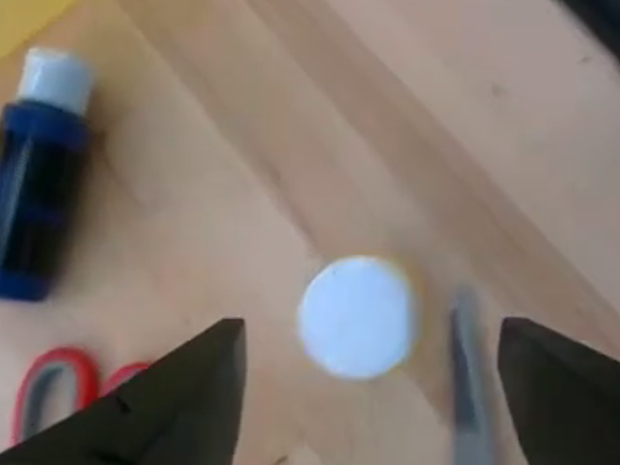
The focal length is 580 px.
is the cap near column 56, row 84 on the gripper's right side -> no
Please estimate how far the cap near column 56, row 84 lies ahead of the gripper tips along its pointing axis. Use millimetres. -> 133
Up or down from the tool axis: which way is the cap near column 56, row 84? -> up
